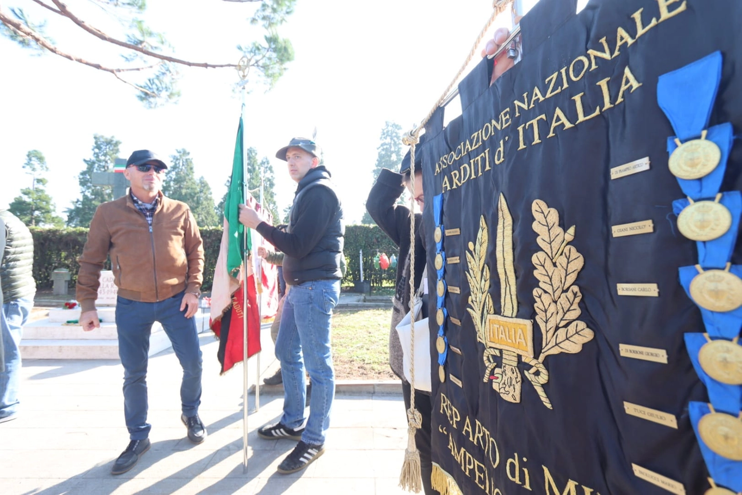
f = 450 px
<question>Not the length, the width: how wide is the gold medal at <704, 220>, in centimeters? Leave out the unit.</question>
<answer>3.1</answer>
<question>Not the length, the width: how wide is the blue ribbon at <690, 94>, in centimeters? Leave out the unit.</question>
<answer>3.6</answer>
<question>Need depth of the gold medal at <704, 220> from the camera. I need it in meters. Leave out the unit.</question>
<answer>0.264</answer>
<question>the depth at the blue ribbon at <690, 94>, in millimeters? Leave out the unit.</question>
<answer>268</answer>
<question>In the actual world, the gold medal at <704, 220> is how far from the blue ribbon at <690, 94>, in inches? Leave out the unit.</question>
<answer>2.9</answer>
